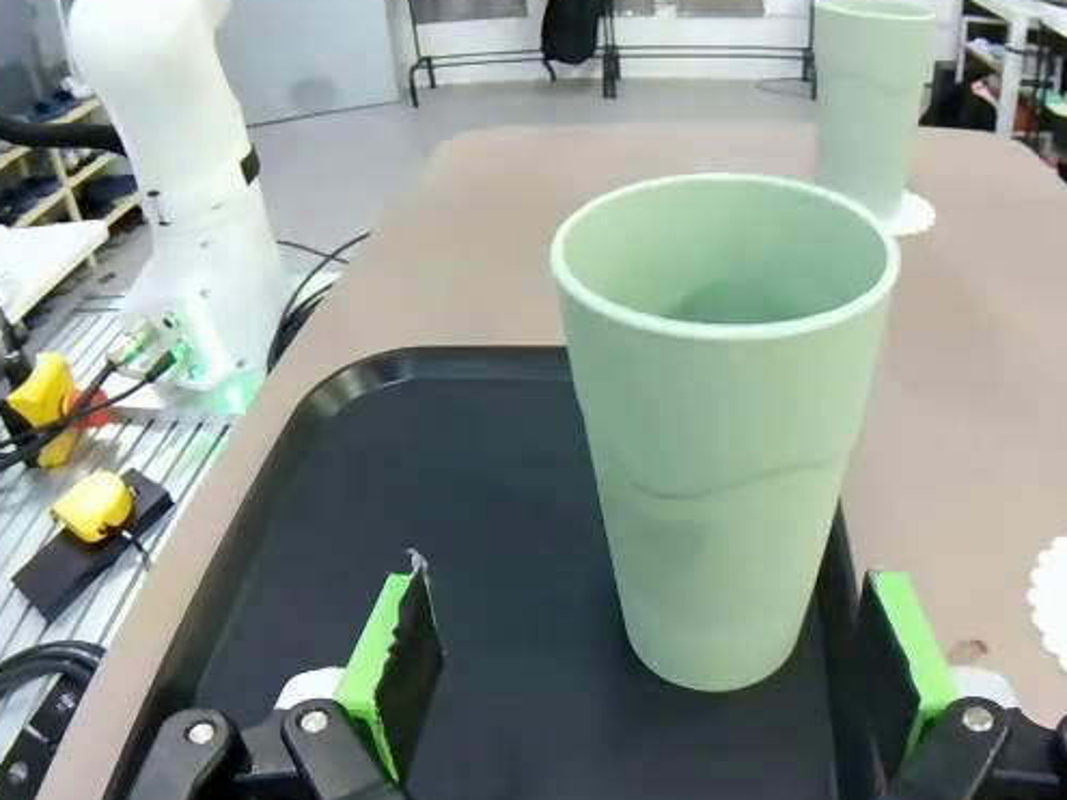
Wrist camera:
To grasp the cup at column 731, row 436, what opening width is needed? 2.8 in
